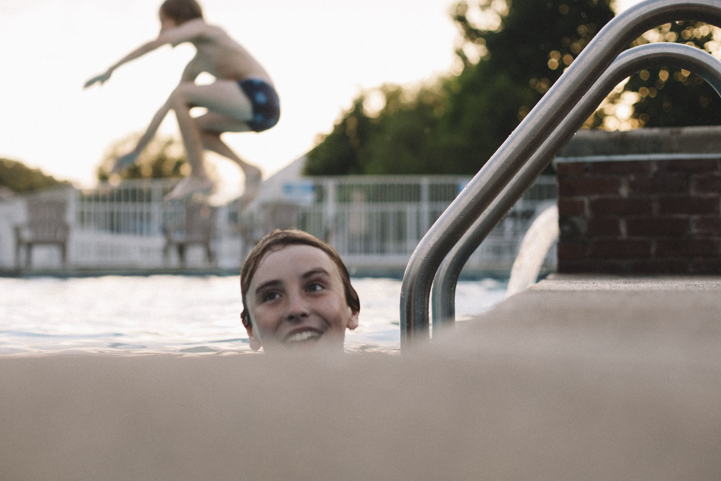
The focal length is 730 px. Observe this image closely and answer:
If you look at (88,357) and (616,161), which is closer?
(88,357)

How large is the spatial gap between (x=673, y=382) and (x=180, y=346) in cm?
397

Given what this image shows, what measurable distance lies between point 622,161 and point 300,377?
3176mm

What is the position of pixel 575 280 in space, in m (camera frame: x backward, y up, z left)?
(-2.65, -0.14, -0.78)

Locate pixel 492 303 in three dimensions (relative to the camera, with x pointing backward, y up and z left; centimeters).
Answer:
(-734, -63, -132)

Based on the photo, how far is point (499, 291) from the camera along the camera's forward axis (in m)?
8.78

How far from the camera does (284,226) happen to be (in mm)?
14761

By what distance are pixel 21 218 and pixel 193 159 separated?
1740 cm

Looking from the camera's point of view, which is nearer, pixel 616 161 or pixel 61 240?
pixel 616 161

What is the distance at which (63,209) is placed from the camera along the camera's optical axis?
15028mm

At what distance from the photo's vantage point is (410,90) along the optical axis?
48894mm

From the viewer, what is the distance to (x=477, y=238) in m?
1.66

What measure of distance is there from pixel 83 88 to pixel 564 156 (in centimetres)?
307

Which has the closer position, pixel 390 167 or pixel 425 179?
pixel 425 179

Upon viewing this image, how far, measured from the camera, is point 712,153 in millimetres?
3341

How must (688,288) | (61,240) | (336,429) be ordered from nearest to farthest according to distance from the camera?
(336,429), (688,288), (61,240)

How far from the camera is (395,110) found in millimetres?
48346

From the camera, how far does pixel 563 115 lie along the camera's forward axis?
1401 mm

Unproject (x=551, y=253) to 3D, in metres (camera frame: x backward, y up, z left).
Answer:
(-16.01, -0.28, -4.18)

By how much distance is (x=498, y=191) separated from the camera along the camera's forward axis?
4.62ft

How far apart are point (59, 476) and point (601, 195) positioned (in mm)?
3253

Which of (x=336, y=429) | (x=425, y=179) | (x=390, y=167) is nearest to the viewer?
(x=336, y=429)

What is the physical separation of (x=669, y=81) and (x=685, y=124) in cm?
110
